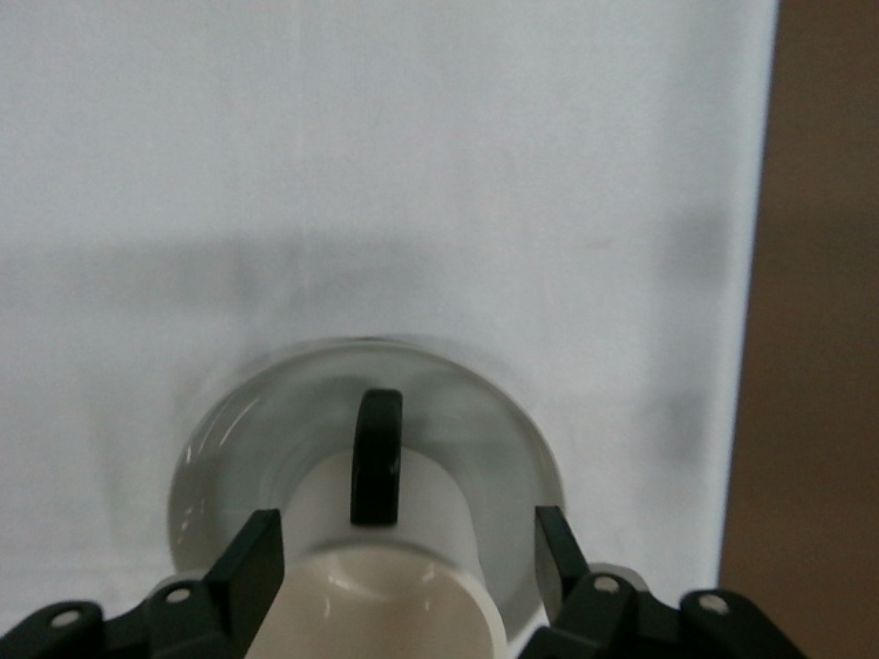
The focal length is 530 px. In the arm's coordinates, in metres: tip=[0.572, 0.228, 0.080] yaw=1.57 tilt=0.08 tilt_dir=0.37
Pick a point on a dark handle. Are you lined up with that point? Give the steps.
Dark handle: at (377, 453)
Where the gripper would land: (412, 428)
Offset right in the image: about -0.012 m
Offset up in the image: about 0.013 m (as if seen from straight overhead; perspective puts the point's pixel below the landing spot)
Image right, in the arm's axes = (cos(yaw), sin(yaw)) = (cos(1.57), sin(1.57)) = (0.001, 1.000)
Image up, in the arm's axes = (-sin(yaw), cos(yaw)) = (-1.000, 0.001)
Move = offset right * image right + offset up * image up = -0.012 * (0.001, 1.000) + 0.013 * (-1.000, 0.001) = (-0.013, -0.012) m
Goal = tip + move = (0.572, 0.228) + (-0.013, -0.012) = (0.559, 0.216) m
Distance to move = sqrt((-0.013)^2 + (-0.012)^2) = 0.018 m
Lined up (within 0.02 m)? 0.018 < 0.02, so yes
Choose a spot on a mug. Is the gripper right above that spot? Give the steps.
Mug: at (400, 584)
Where the gripper would land: (412, 428)
Offset right in the image: about -0.005 m
Offset up in the image: about -0.046 m
Image right, in the arm's axes = (cos(yaw), sin(yaw)) = (cos(1.57), sin(1.57)) = (0.001, 1.000)
Image up, in the arm's axes = (-sin(yaw), cos(yaw)) = (-1.000, 0.001)
Move = offset right * image right + offset up * image up = -0.005 * (0.001, 1.000) + (-0.046) * (-1.000, 0.001) = (0.046, -0.005) m
Goal = tip + move = (0.572, 0.228) + (0.046, -0.005) = (0.618, 0.223) m
Distance to move = sqrt(0.046^2 + (-0.005)^2) = 0.046 m
Lined up (within 0.02 m)? 0.046 >= 0.02, so no
